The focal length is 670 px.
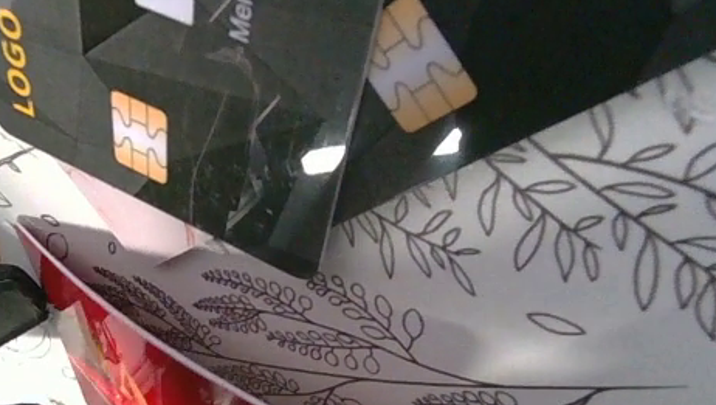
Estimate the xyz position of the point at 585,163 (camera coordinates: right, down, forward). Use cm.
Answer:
(2.0, -0.3, 6.3)

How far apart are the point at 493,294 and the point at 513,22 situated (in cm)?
3.1

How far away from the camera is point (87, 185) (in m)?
0.10

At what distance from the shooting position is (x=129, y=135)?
0.08 metres

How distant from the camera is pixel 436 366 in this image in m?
0.09

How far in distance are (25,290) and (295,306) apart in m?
0.06

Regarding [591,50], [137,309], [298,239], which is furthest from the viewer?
[137,309]

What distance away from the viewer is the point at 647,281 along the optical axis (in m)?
0.07

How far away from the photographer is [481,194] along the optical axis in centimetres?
7.0

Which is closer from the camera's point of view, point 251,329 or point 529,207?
point 529,207

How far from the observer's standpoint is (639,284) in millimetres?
67

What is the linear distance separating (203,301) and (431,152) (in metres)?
0.05

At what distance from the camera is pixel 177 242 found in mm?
95

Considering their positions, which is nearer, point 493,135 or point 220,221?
point 493,135

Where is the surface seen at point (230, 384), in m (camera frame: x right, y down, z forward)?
(-0.021, 0.030, 0.106)

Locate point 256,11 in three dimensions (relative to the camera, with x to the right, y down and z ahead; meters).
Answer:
(-0.010, -0.018, 0.065)

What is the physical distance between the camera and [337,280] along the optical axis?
8.5 centimetres

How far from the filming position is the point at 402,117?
0.07 meters

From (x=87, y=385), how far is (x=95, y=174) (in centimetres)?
6.1

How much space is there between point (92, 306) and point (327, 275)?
0.172 ft

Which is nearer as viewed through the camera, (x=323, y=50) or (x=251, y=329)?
(x=323, y=50)

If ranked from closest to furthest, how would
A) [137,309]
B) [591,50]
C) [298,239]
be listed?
[591,50] < [298,239] < [137,309]
